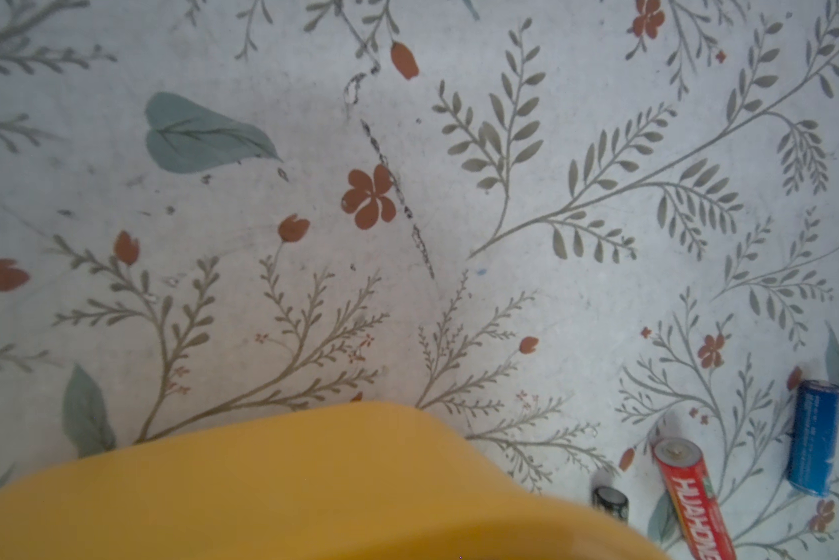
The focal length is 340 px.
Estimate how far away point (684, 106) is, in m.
0.110
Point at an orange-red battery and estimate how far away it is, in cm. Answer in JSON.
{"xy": [679, 456], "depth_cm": 12.2}
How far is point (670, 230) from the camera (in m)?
0.114
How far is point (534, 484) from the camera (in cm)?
11.5
